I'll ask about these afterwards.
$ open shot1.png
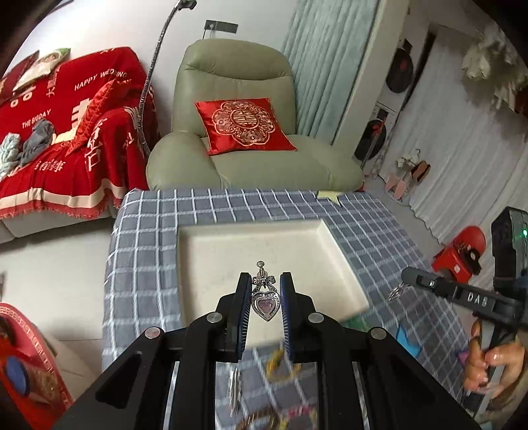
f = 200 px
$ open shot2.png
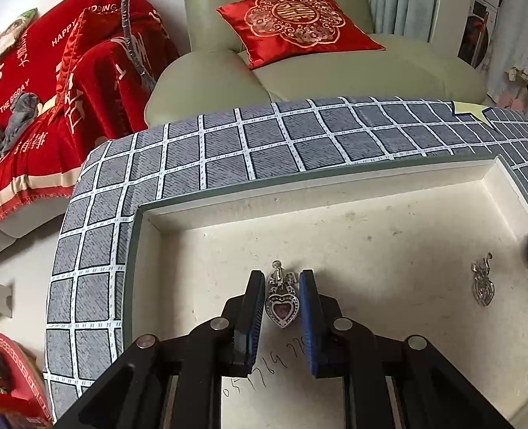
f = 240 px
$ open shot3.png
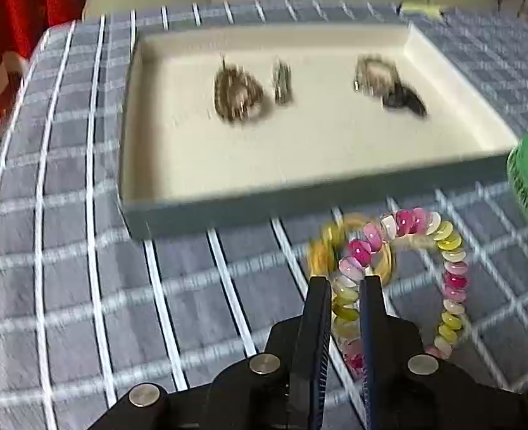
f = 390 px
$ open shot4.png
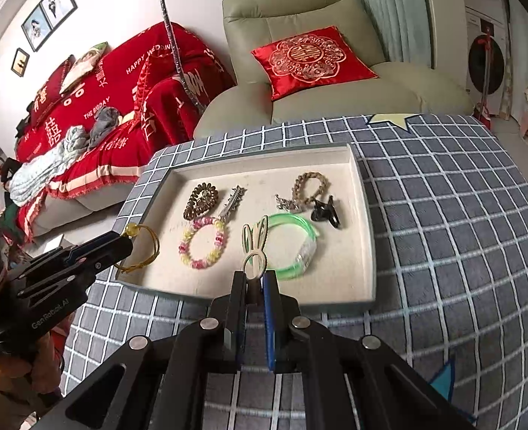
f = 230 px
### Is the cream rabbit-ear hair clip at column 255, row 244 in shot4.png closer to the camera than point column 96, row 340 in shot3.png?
Yes.

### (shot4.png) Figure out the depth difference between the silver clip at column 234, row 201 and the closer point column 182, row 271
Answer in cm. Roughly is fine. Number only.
4

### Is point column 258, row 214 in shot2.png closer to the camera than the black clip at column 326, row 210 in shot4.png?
Yes.

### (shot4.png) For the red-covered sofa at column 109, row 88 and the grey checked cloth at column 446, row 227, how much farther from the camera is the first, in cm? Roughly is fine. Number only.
96

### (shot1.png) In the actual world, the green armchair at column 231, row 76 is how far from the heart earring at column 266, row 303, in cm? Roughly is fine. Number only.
124

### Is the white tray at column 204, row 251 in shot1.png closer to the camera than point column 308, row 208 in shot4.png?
No.

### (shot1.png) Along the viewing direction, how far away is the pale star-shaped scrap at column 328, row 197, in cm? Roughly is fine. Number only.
56

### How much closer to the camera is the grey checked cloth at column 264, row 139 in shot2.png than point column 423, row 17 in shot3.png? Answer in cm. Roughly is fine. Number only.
25

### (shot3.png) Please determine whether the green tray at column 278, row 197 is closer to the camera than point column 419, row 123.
Yes.

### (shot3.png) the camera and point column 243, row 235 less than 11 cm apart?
No.

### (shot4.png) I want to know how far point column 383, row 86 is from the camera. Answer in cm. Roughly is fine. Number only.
61

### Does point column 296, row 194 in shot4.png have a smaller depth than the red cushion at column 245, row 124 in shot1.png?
Yes.

